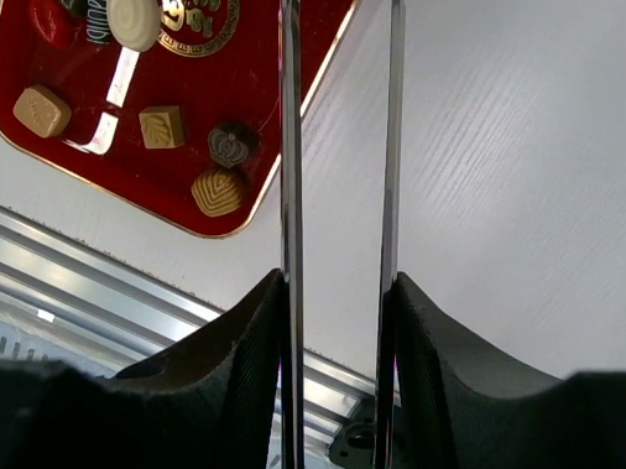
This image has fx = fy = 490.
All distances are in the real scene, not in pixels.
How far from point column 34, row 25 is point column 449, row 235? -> 10.6 inches
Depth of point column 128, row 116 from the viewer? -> 11.6 inches
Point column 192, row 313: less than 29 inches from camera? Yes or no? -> yes
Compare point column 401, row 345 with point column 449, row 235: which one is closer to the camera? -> point column 401, row 345
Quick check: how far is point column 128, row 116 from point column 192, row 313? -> 5.6 inches
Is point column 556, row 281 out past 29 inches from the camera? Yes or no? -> no
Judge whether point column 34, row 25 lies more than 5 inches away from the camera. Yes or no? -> yes
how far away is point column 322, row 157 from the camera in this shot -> 11.5 inches
